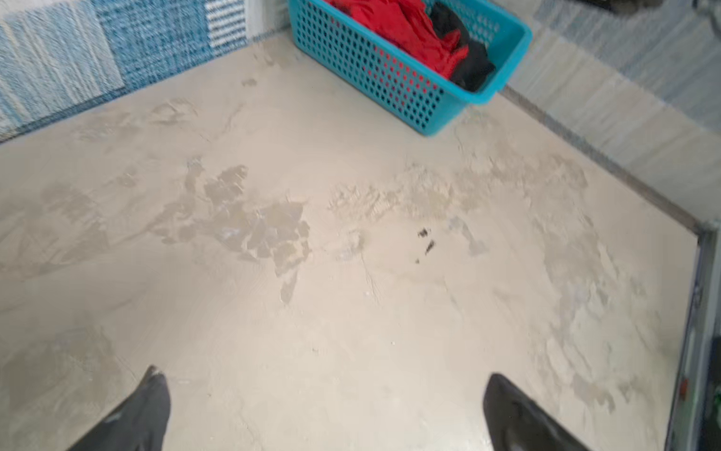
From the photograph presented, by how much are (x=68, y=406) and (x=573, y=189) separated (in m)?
0.663

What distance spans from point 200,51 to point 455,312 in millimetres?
500

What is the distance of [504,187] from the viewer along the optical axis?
49.6 cm

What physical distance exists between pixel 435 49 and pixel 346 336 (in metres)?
0.423

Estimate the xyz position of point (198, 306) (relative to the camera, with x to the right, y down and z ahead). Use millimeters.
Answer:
(-159, 73, 298)

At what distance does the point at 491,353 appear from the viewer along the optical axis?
366 mm

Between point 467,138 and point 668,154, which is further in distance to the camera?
point 668,154

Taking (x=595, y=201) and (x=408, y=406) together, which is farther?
(x=595, y=201)

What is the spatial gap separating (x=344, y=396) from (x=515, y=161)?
1.383 feet

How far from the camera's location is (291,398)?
28.9 cm

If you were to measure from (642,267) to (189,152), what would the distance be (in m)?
0.628

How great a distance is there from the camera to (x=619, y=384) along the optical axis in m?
0.394

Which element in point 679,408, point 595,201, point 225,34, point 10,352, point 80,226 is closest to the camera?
point 10,352

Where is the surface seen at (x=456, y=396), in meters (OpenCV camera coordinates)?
(0.090, 0.155, 0.335)

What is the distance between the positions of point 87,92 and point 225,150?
0.196m

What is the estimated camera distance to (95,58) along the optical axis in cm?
35.3

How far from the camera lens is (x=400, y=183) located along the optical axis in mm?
443

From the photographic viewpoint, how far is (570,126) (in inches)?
24.80

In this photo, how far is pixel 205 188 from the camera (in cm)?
35.5

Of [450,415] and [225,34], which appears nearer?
[450,415]

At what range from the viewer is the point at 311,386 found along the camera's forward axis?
0.299 m

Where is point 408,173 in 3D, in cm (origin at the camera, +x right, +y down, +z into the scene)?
(6.3, -7.0, 45.6)

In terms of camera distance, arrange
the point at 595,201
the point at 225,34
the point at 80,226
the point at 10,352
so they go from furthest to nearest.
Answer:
the point at 595,201 → the point at 225,34 → the point at 80,226 → the point at 10,352
